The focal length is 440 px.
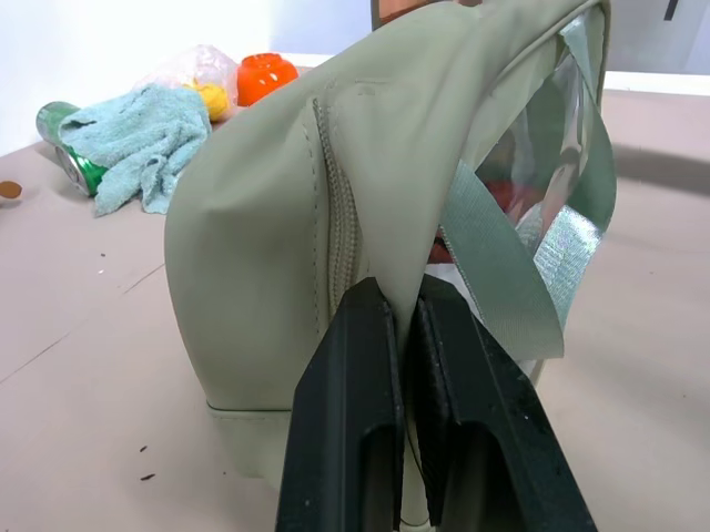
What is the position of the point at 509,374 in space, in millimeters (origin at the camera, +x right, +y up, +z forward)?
(23, -16, 65)

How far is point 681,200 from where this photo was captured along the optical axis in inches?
13.36

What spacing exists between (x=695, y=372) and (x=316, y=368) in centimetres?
22.9

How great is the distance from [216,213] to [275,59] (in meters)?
0.60

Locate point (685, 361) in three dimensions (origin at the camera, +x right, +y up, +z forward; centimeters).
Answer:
(16.6, -4.8, 21.8)

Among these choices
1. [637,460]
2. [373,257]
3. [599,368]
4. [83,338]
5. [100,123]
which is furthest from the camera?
[100,123]

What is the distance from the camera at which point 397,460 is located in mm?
61

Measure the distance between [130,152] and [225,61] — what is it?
0.20 meters

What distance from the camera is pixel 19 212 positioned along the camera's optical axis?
41.0cm

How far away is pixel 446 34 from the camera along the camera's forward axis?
0.12m

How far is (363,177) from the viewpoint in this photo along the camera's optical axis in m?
0.09

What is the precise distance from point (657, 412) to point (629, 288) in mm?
91

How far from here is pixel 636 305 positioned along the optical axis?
25.2cm

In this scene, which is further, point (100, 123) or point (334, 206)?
point (100, 123)

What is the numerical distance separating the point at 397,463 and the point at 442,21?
0.383 feet

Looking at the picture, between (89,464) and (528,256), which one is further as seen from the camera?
(89,464)

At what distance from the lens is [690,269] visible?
27.4 centimetres

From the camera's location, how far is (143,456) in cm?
20.1

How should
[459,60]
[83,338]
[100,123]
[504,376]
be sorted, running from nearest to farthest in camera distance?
[504,376]
[459,60]
[83,338]
[100,123]

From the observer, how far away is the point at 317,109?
100 millimetres

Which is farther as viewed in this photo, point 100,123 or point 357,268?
point 100,123

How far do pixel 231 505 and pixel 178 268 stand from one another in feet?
0.41

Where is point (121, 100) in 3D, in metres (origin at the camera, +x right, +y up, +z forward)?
(-0.237, 0.169, 0.440)
